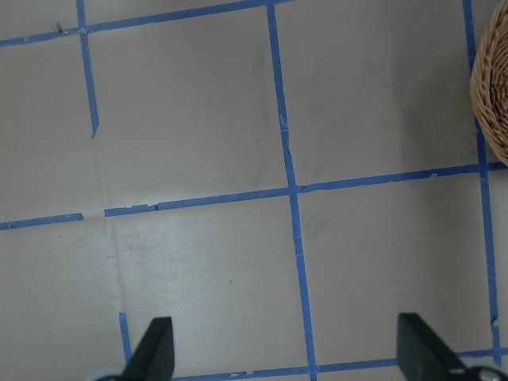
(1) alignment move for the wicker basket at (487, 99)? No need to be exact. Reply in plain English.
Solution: Aligning the claw with the wicker basket at (487, 99) in the gripper's frame takes 23 cm to the right and 13 cm up.
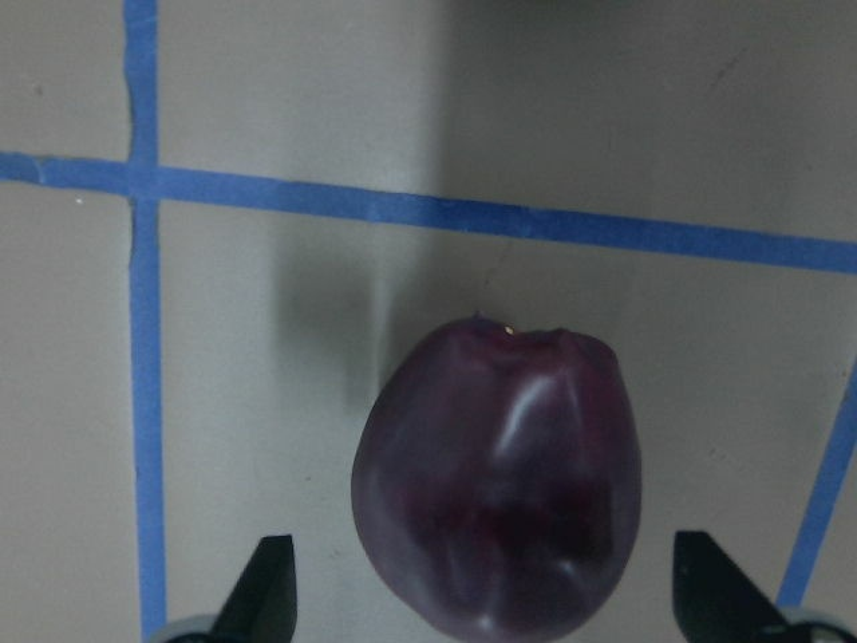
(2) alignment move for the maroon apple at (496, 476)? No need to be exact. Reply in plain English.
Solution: Aligning the claw with the maroon apple at (496, 476) in the gripper's frame takes 0 cm to the right and 2 cm up.
